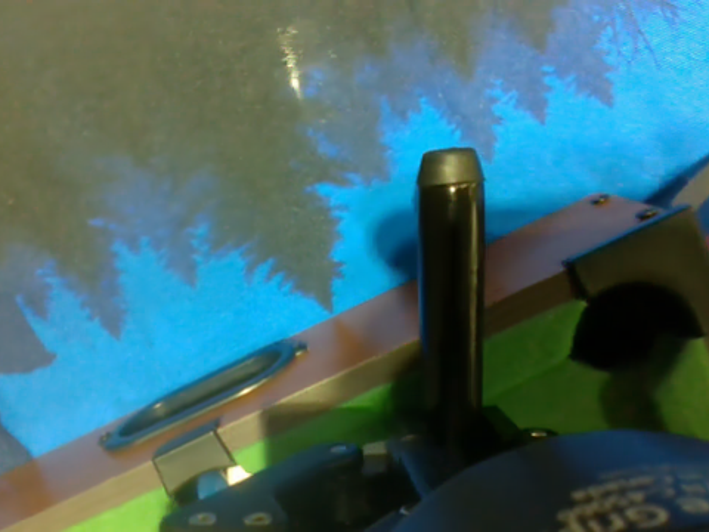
camera to the spot at pixel (x=117, y=395) distance pls
[centimeters] A rough figure will do.
29

What is the depth value of the spot at pixel (x=470, y=31)? [centimeters] A rough figure will do.
26

How far does the spot at pixel (x=501, y=213) lie from the point of view of this shot? [centimeters] A rough figure will do.
27

Depth reading at the spot at pixel (x=494, y=367)? [centimeters] A rough figure will do.
21

Distance of the spot at pixel (x=164, y=377) from the lens? [centimeters] A rough figure will do.
28

